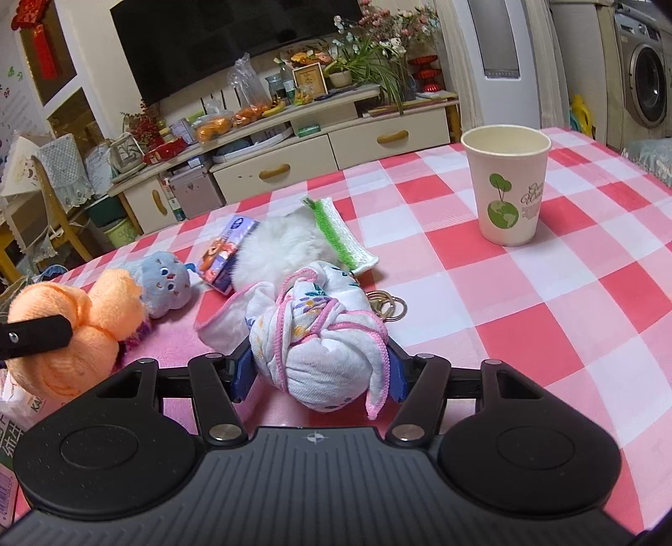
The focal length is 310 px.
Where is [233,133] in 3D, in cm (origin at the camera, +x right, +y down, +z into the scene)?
(-35.3, -54.4, 119.0)

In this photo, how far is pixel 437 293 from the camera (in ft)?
0.66

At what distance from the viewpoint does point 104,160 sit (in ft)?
4.69

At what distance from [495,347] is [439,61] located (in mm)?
1540

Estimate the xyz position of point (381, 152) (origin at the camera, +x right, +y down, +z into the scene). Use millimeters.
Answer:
(262, -473, 1243)

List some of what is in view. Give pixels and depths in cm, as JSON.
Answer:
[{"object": "paper cup", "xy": [506, 185], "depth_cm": 17.9}, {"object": "counter", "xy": [546, 315], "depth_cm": 15.5}]

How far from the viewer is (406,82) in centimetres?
117.7

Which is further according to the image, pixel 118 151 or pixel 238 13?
pixel 118 151

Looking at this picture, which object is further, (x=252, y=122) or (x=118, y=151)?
(x=118, y=151)

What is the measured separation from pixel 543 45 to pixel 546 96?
9.00 inches

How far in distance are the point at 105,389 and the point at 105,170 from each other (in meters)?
1.90

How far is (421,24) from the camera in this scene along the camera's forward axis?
1002 millimetres

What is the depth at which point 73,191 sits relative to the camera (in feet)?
4.21

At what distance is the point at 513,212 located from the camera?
0.19 m

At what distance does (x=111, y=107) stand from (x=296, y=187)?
1643mm

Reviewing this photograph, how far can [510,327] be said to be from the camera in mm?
160

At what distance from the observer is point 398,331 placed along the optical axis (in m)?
0.19

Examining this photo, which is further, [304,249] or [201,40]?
[201,40]
